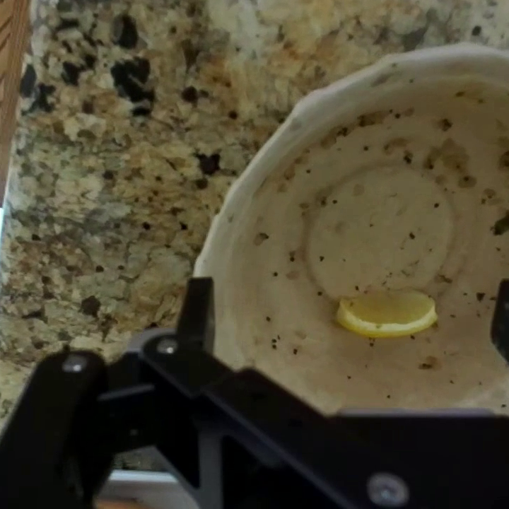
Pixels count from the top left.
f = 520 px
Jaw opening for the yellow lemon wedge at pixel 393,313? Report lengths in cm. about 2.5cm
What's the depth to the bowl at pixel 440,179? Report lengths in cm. about 27.3cm
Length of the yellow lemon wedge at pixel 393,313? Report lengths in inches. about 2.2in
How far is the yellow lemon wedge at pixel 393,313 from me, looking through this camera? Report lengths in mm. about 285mm
